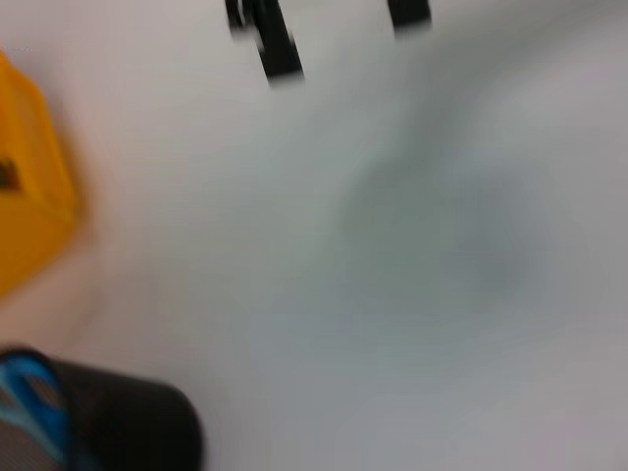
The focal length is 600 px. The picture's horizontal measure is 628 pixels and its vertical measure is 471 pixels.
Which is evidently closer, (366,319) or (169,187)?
(366,319)

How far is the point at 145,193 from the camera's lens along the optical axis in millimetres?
400

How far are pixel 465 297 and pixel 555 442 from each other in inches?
2.93

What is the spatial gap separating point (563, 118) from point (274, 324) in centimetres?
18.6

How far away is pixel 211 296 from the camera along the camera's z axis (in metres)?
0.356

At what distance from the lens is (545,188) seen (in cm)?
29.6

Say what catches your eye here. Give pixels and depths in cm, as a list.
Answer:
- pen holder [119,432]: 27.1 cm
- yellow bin [29,217]: 36.7 cm

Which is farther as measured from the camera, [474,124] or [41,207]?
[41,207]

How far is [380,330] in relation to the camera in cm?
30.9

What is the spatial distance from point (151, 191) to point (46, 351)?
4.89 inches

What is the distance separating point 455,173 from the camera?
31.7 cm

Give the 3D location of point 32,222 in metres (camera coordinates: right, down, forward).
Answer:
(-0.170, -0.010, 0.374)

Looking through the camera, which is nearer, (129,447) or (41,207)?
(129,447)

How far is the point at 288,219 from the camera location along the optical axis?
13.77 inches

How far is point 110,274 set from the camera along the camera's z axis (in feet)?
1.287

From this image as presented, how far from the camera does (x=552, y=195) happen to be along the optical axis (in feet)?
0.964

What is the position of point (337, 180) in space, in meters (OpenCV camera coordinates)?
(0.017, -0.034, 0.345)

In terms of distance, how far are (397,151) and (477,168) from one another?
0.045 m
